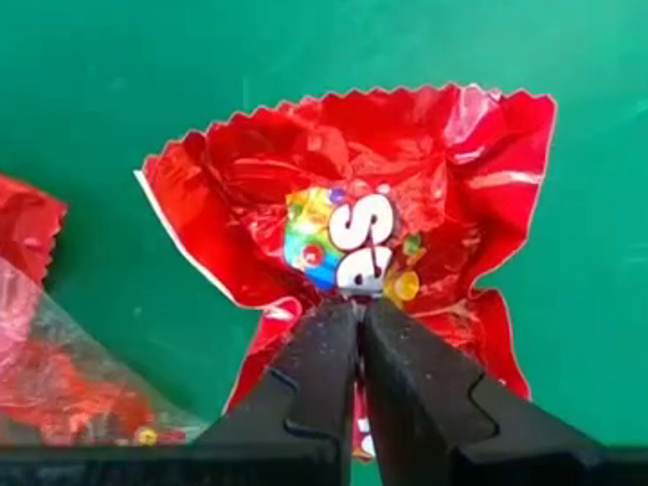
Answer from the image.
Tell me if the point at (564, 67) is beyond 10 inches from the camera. nope
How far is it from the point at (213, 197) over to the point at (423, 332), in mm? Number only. 51
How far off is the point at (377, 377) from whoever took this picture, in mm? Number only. 88
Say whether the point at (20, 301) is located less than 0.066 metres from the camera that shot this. nope
